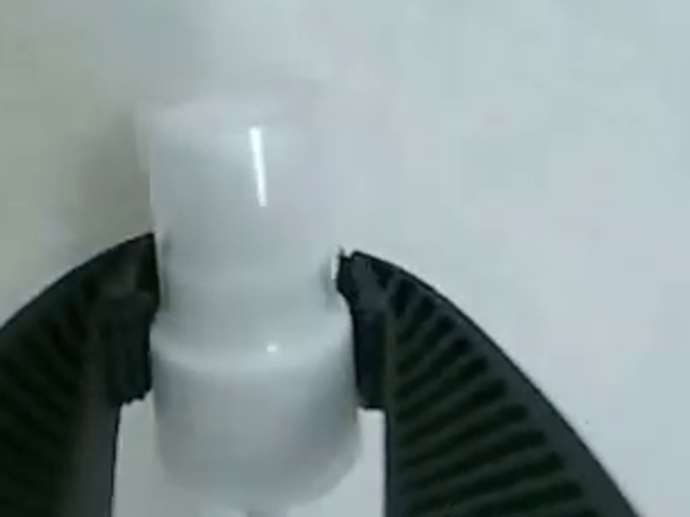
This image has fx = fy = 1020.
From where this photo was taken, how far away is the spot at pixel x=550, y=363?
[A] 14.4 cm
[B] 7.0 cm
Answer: A
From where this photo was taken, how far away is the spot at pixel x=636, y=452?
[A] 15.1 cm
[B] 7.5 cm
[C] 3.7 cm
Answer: A
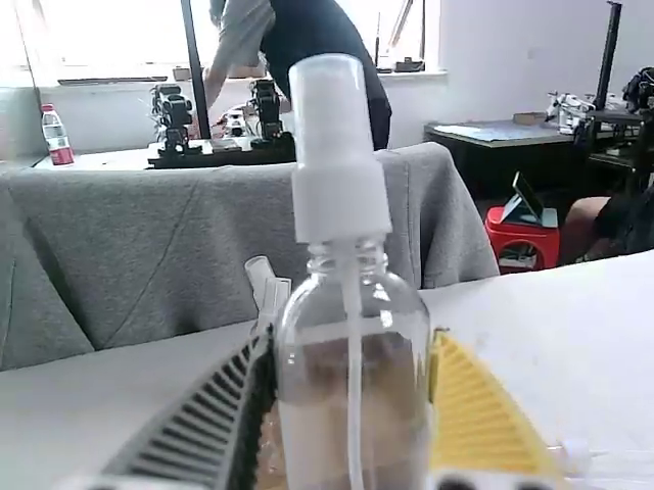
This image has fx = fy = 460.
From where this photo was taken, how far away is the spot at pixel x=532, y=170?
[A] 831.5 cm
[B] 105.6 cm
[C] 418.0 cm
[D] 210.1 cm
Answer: D
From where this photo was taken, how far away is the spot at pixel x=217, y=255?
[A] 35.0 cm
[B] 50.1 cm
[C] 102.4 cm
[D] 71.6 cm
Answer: B
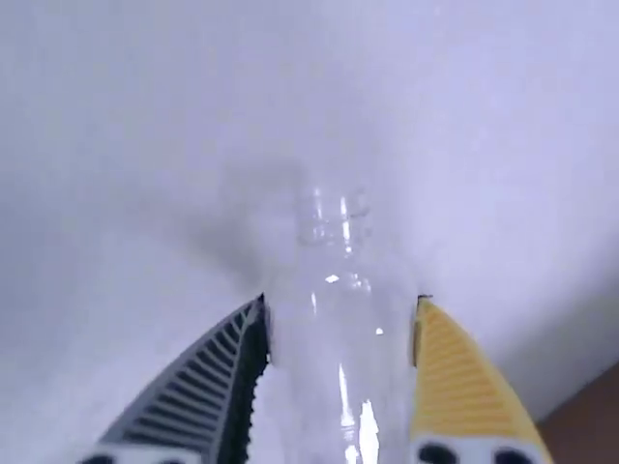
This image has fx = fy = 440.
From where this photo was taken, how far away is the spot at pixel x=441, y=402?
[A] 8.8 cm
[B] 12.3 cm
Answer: A
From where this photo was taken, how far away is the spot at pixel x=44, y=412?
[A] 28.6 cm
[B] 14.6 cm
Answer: B
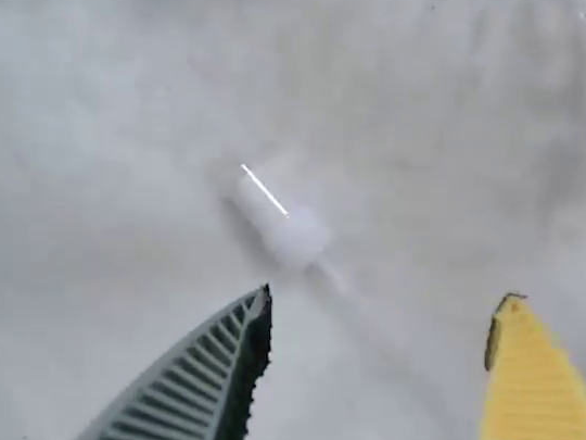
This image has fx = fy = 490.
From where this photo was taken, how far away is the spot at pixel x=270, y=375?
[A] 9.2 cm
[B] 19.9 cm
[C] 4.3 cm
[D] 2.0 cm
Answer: B
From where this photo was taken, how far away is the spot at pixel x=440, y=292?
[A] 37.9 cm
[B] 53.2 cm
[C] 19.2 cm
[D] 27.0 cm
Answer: C
